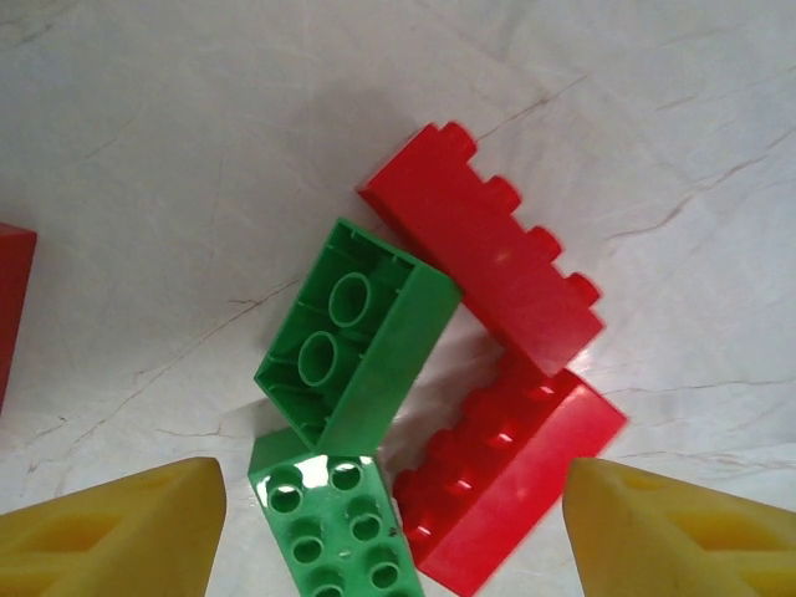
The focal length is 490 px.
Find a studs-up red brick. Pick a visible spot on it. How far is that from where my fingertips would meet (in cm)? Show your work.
Where the fingertips would meet: pixel (395, 484), depth ≈ 9.3 cm
Studs-up red brick: pixel (452, 217), depth ≈ 10.5 cm
Ahead = object depth − fingertip depth = 10.5 − 9.3 = 1.2 cm
Right of the fingertips ≈ 1.2 cm
Down from the fingertips ≈ -5.3 cm
Distance = √(ahead² + right² + down²) = √(1.2² + 1.2² + (-5.3)²) = 5.6 cm
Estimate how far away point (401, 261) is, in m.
0.11
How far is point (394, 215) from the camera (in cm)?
10.5
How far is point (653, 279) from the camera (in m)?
0.15
